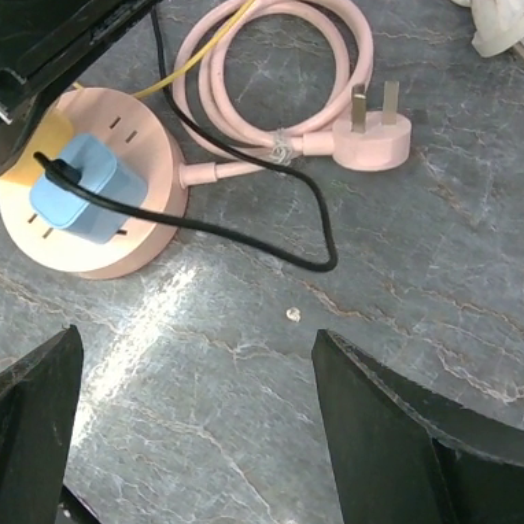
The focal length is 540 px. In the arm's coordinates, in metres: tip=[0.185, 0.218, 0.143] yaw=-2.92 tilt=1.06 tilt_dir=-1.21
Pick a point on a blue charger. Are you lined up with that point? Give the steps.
Blue charger: pixel (107, 177)
Going straight down, the gripper lands at: (262, 353)
Error right in the picture ≈ -0.056 m
Error up in the picture ≈ 0.074 m
Picture right, in the arm's axes = (cos(yaw), sin(yaw)) = (cos(-2.92), sin(-2.92)) = (-0.976, -0.220)
Picture up, in the arm's axes = (-sin(yaw), cos(yaw)) = (0.220, -0.976)
Move = error right × picture right + error up × picture up = -0.056 × (-0.976, -0.220) + 0.074 × (0.220, -0.976) = (0.071, -0.060) m
Target = tip + move = (0.185, 0.218) + (0.071, -0.060) = (0.256, 0.158) m
Distance to move = √(0.071² + (-0.060)²) = 0.093 m
Lined up (within 0.02 m)? 0.093 ≥ 0.02, so no
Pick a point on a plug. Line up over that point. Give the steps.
Plug: pixel (369, 140)
Going straight down, the gripper lands at: (262, 353)
Error right in the picture ≈ 0.056 m
Error up in the picture ≈ 0.095 m
Picture right, in the arm's axes = (cos(yaw), sin(yaw)) = (cos(-2.92), sin(-2.92)) = (-0.976, -0.220)
Picture up, in the arm's axes = (-sin(yaw), cos(yaw)) = (0.220, -0.976)
Move = error right × picture right + error up × picture up = 0.056 × (-0.976, -0.220) + 0.095 × (0.220, -0.976) = (-0.034, -0.105) m
Target = tip + move = (0.185, 0.218) + (-0.034, -0.105) = (0.151, 0.113) m
Distance to move = √((-0.034)² + (-0.105)²) = 0.110 m
Lined up already (within 0.02 m)? 0.110 ≥ 0.02, so no
